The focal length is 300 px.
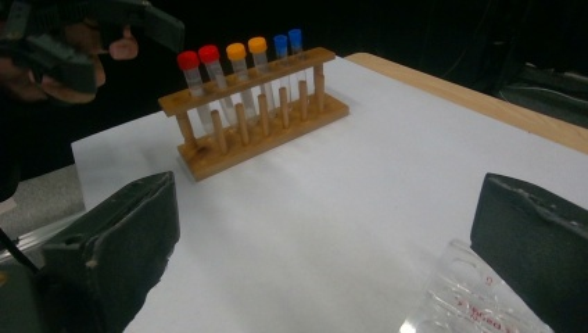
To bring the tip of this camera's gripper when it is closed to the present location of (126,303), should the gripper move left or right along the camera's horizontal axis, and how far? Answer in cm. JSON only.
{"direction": "left", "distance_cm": 4.4}

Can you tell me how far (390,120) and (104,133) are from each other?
43.1 centimetres

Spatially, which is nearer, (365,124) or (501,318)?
(501,318)

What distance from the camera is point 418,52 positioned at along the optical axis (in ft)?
4.822

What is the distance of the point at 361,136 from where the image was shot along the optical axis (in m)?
0.407

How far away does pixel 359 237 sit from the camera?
0.284 metres

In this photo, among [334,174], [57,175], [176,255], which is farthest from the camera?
[57,175]

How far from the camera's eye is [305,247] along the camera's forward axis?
28.0 cm

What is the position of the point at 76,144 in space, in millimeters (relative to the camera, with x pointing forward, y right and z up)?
(444, -321, 31)

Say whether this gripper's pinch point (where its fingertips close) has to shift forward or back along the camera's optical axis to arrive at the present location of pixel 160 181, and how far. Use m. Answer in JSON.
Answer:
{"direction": "back", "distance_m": 0.034}

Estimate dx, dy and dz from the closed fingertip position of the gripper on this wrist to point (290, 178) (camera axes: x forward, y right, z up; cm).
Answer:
(24.2, -1.2, -0.8)

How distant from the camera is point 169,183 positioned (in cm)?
8.0

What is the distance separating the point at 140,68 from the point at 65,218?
665 millimetres

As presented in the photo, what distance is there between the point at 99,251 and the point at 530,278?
0.091m

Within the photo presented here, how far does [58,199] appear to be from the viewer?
127.1 centimetres

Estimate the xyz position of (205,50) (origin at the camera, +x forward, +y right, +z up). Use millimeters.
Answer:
(326, -95, 125)

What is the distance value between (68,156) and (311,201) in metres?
1.261

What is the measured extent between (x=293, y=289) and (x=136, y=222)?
0.681 feet

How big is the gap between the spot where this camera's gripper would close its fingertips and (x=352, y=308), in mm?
165

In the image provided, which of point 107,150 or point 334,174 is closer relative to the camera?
point 334,174

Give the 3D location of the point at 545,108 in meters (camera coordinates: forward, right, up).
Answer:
(1.536, 1.295, 0.294)

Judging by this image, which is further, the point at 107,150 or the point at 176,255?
the point at 107,150

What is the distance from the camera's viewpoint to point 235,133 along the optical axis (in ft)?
1.341

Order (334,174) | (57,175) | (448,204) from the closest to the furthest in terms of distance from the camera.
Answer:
(448,204) < (334,174) < (57,175)

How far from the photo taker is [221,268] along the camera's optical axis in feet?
0.883

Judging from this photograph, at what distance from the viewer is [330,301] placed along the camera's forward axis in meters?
0.240

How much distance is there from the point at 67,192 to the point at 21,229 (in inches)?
8.24
